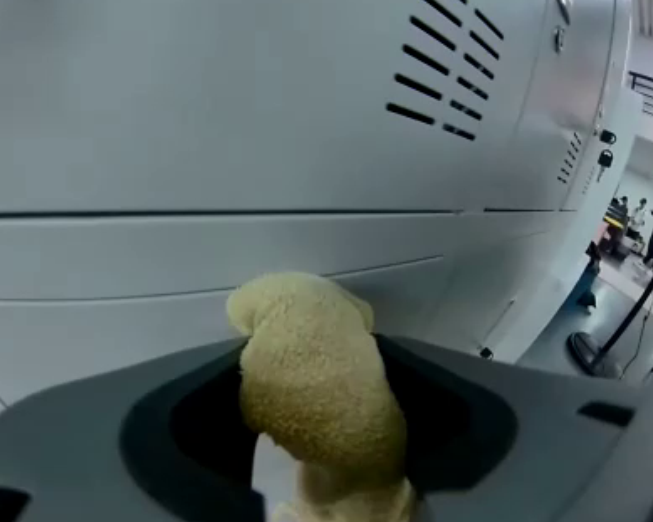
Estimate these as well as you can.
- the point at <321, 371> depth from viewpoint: 66 millimeters
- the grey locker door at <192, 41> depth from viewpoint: 42 millimeters
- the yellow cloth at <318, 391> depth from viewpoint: 64 millimeters
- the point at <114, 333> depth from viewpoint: 80 millimeters
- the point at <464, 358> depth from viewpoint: 69 millimeters
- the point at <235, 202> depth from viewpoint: 74 millimeters
